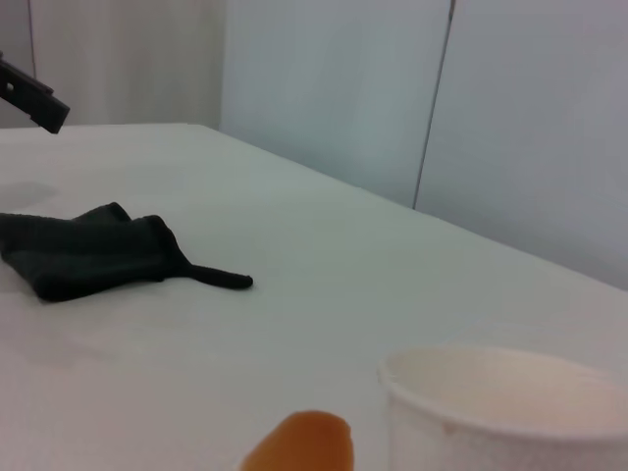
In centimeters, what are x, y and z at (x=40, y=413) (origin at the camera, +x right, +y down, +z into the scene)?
(-11.9, 7.5, 25.5)

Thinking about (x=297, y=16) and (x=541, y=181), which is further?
(x=297, y=16)

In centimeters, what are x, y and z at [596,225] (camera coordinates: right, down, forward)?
(22.8, -1.0, 49.5)

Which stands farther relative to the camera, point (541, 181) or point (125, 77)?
point (125, 77)

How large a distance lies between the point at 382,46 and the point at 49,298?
0.446 m

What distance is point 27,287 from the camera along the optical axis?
0.353 meters

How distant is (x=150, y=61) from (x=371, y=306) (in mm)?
950

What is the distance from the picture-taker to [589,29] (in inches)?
18.86

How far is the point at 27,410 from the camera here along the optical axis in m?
0.256

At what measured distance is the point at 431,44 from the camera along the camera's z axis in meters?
0.596

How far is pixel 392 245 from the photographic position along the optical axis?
48.8cm

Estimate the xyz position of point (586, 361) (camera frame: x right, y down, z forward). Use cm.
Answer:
(15.5, 7.3, 35.1)

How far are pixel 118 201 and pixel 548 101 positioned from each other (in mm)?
377

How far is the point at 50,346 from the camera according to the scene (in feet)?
0.991

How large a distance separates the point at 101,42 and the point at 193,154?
783mm

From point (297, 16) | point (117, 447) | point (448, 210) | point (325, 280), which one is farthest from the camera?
point (297, 16)

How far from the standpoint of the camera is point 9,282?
0.358m

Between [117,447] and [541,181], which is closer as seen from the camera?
[117,447]

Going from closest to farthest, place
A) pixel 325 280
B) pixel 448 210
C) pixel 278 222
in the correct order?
pixel 325 280 < pixel 278 222 < pixel 448 210

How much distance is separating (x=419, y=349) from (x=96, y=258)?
202 millimetres

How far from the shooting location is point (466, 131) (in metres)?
0.577

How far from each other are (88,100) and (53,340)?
1.244 m

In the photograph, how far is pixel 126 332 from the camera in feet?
1.054
